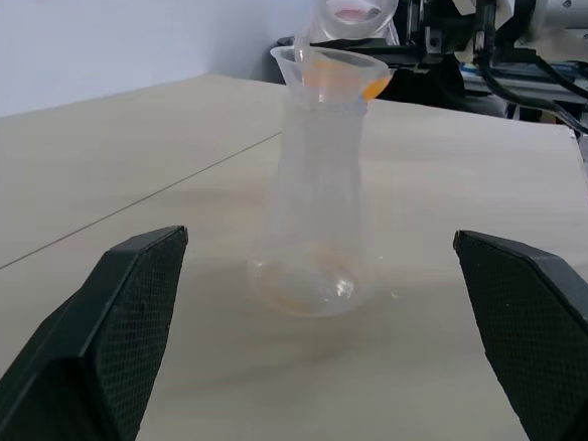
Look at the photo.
- Check which of the spot at pixel (x=501, y=13) and the spot at pixel (x=120, y=423) is farther from the camera.
= spot at pixel (x=501, y=13)
- I'd like the distance from the camera to the spot at pixel (x=573, y=433). Report lengths in cm. Round it.
= 6
- Do you think the spot at pixel (x=130, y=275) or the spot at pixel (x=288, y=309) is closer to the camera?
= spot at pixel (x=130, y=275)
